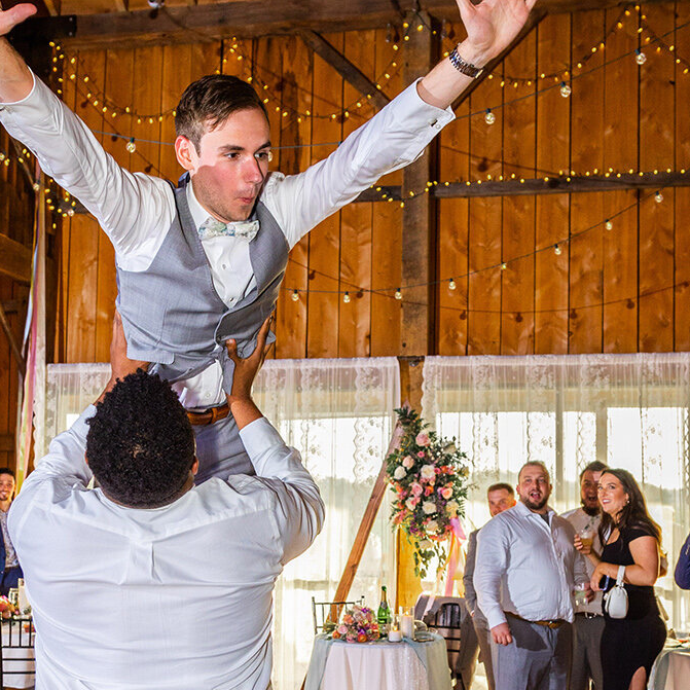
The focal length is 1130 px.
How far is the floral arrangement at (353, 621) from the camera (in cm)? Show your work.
Opposite edges: (331, 634), (380, 634)
Actual size: about 27.6 cm
Apparent size = 380 - 331 = 49 px
Depth = focal length * actual size / apparent size = 1130 * 27.6 / 49 = 636.5 cm
